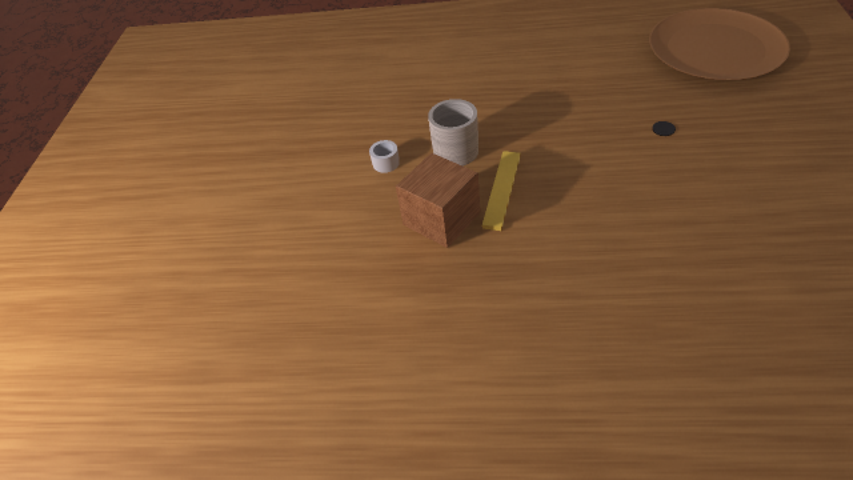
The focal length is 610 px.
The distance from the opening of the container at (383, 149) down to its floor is 1.9cm.
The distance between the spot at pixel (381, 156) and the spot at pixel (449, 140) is 8.0cm.
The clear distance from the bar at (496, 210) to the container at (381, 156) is 11.5cm.
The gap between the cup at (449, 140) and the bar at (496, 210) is 2.9cm.
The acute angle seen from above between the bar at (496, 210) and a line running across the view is 75 degrees.
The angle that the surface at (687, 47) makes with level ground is 0 degrees.
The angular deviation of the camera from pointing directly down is 42 degrees.
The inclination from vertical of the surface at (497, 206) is 89 degrees.
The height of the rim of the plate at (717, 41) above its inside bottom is 0.9cm.
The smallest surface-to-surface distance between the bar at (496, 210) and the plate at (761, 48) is 23.8cm.
